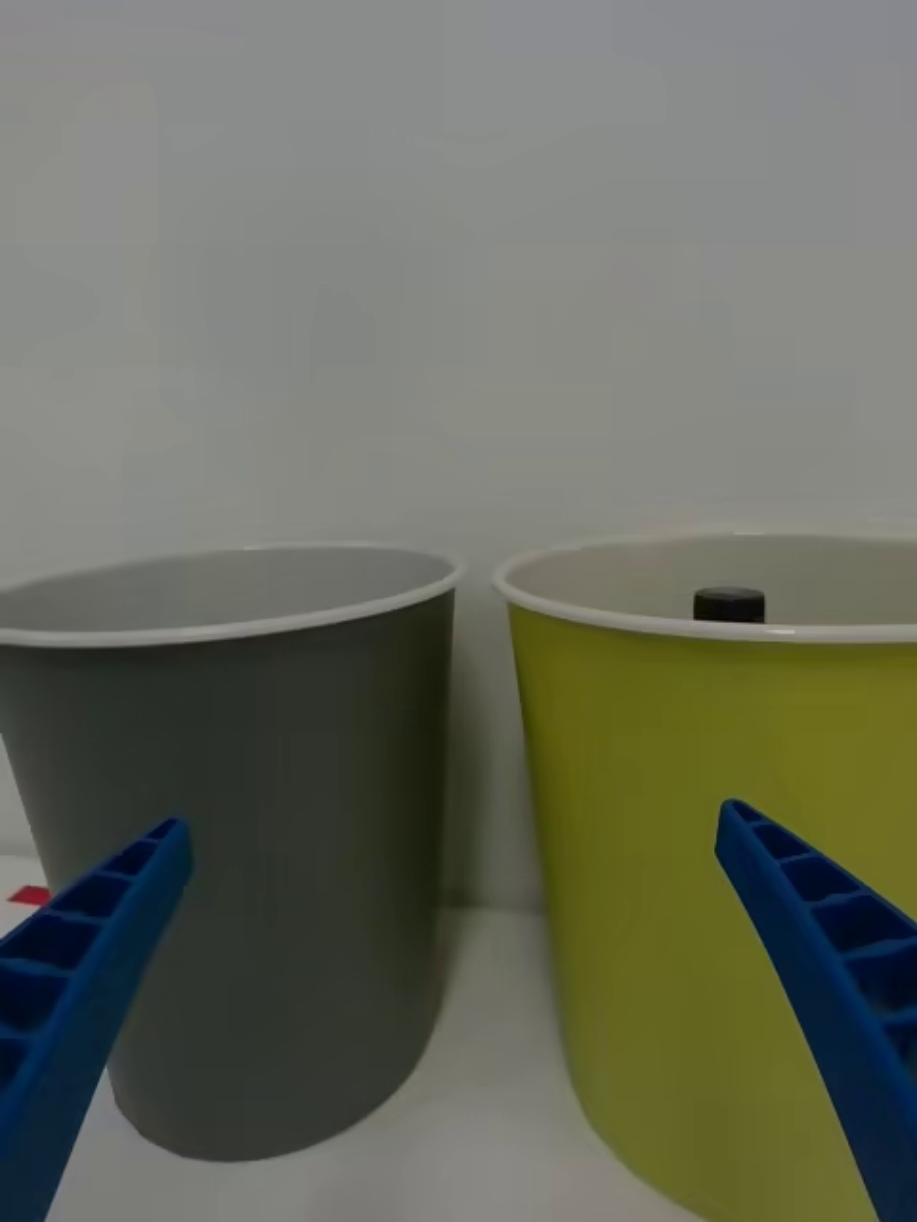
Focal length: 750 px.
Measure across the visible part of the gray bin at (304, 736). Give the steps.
Actual size ≈ 28.0 cm
Edges: (229, 552), (229, 1159)
Apparent size = 1159 − 552 = 607 px
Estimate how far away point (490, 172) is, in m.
0.369
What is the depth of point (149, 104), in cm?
39.5
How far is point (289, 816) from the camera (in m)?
0.264
